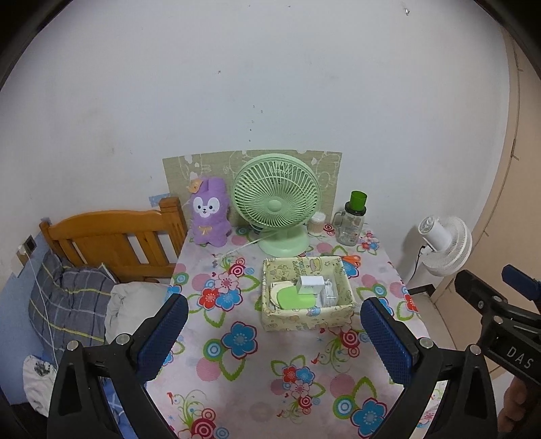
Query: Relative to the photo, should the yellow patterned box at pixel (277, 268) be pushed down or up so it arrives at the green fan?
1: down 2: up
Result: 2
Query: Would the robot find the green fan narrow enough for its fingers, which open to 10 cm?
1: No 2: Yes
Result: 1
